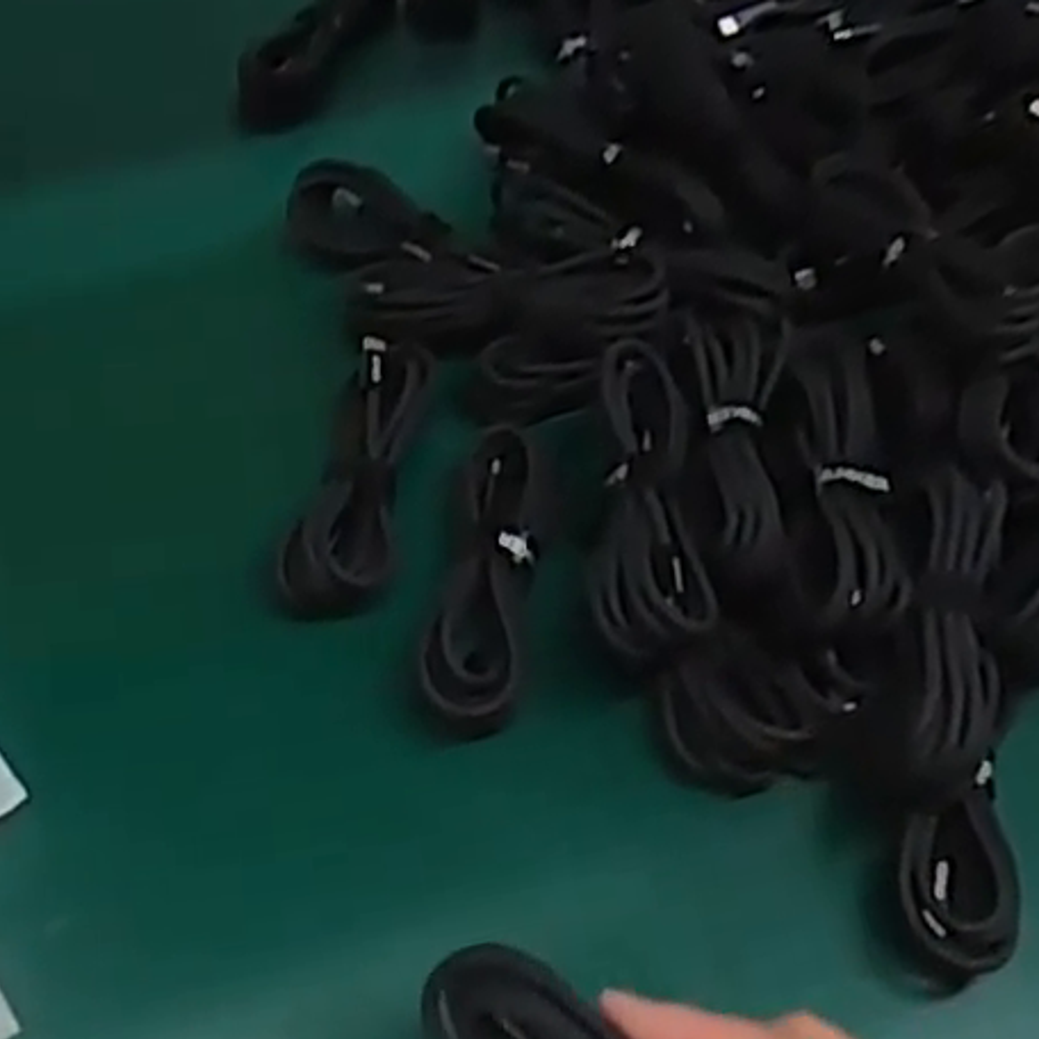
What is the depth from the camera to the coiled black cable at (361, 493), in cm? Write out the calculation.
Edges: (390, 338), (320, 619)
Real span across the line of sight ~ 9.6 cm
Apparent span = sqrt((390 - 320)**2 + (619 - 338)**2) = 290 px
Focal length ~ 1410 px
Depth = focal length * real span / apparent span = 1410 * 9.6 / 290 = 46.7 cm
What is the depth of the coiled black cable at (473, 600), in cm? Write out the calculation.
Edges: (507, 425), (459, 738)
Real span across the line of sight ~ 10.0 cm
Apparent span = sqrt((507 - 459)**2 + (738 - 425)**2) = 317 px
Depth = focal length * real span / apparent span = 1410 * 10.0 / 317 = 44.5 cm
